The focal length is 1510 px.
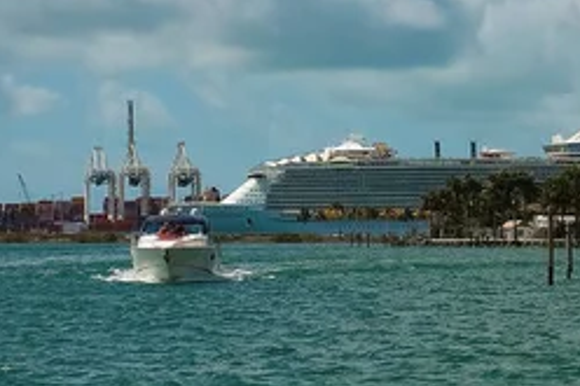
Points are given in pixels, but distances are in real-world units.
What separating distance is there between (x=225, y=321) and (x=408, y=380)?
718 inches

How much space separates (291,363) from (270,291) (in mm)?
32779

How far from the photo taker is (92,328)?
140 feet

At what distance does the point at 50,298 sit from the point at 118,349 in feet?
85.7

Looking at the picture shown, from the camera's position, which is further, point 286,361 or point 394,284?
point 394,284

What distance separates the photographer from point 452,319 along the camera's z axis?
43809 millimetres

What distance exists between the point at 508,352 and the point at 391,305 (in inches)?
790

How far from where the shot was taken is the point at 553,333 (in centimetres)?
3746

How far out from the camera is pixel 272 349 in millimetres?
34462

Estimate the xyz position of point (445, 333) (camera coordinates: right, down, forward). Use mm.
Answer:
(3952, 3569, 38220)

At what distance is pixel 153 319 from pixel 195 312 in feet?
11.4

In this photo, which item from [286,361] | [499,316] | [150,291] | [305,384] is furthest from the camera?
[150,291]

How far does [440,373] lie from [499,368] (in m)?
1.26

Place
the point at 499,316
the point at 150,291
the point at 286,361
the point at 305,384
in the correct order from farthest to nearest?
1. the point at 150,291
2. the point at 499,316
3. the point at 286,361
4. the point at 305,384

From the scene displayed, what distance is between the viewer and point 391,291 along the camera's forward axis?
207ft

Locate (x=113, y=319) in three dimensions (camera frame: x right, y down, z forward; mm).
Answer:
(-5374, 3854, 46716)

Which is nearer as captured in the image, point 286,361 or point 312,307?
point 286,361

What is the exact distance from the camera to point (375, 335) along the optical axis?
38.1 metres

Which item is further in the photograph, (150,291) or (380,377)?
(150,291)

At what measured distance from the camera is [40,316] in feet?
159

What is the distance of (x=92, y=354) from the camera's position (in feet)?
112

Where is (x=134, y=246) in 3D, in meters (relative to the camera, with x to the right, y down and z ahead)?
(-7.30, 2.53, 71.83)

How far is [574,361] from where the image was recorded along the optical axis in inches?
1166
